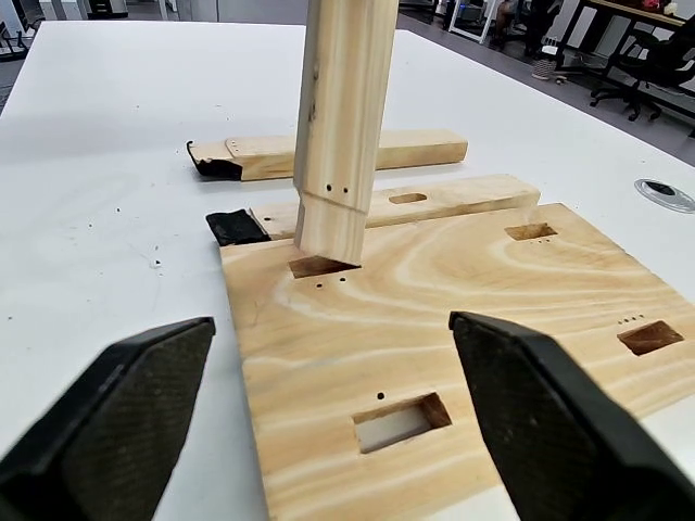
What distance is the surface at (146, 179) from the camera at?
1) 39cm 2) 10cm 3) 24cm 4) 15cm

3

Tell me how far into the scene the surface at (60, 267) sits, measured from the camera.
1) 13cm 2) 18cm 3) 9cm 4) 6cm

2

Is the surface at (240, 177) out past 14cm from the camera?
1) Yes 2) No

1

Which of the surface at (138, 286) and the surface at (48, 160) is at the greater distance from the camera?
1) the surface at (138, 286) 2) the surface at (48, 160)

2

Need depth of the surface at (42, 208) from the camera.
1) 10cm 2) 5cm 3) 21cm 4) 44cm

3

